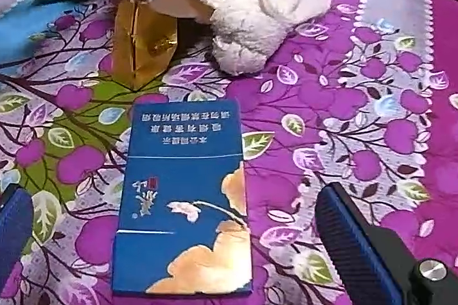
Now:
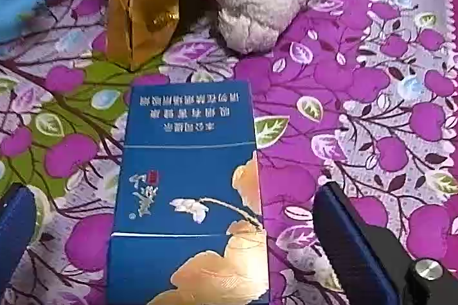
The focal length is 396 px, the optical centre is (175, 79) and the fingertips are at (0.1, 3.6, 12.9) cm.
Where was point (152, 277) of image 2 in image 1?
[151, 268]
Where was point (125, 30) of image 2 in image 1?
[129, 54]
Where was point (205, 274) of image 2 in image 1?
[197, 265]
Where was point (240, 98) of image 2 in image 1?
[230, 116]
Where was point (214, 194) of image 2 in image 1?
[206, 198]
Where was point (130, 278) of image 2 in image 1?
[132, 269]
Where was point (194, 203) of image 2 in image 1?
[189, 206]
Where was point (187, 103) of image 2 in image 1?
[184, 120]
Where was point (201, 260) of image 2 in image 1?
[193, 253]
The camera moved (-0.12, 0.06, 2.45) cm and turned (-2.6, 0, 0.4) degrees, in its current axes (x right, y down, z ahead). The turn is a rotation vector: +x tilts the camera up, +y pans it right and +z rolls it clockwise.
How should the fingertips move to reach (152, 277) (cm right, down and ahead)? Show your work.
In image 1: (151, 268)
Lens distortion: large, but it mostly cancels out here
Without the rotation = (151, 268) rotated by (2.6, 0, -0.4) degrees = (153, 247)
Parallax in y = 247 - 277 = -30 px
Pixels from centre = 247 - 79 = 168 px
Depth = (focal length × move down - pixels from centre × move ahead) / parallax = (396 × 0.06 - 168 × 2.45) / (-30) = (23.76 - 411.6) / (-30) = -387.84 / (-30) = 12.9 cm
Right of the camera ≈ -0.8 cm
Down from the camera ≈ 7.1 cm
From the fingertips = (right, down, depth) - fingertips = (-0.8, 7.1, 12.9) - (0.1, 3.6, 12.9) = (-0.9, 3.5, 0.0) cm
Between the fingers? no
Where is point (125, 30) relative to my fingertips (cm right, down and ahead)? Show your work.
In image 1: (129, 54)
Lens distortion: small
Without the rotation = (129, 54) rotated by (2.6, 0, -0.4) degrees = (129, 36)
Parallax in y = 36 - 30 = 6 px, too small to triangulate
Estimated depth ≈ 20.0 cm
Right of the camera = (x - centre x) × depth / focal length = (125 - 175) × 20.0 / 396 = -2.5 cm
Down from the camera = (y - centre y) × depth / focal length = (30 - 79) × 20.0 / 396 = -2.5 cm
From the fingertips = (right, down, depth) - fingertips = (-2.5, -2.5, 20.0) - (0.1, 3.6, 12.9) = (-2.6, -6.1, 7.1) cm
Between the fingers? no
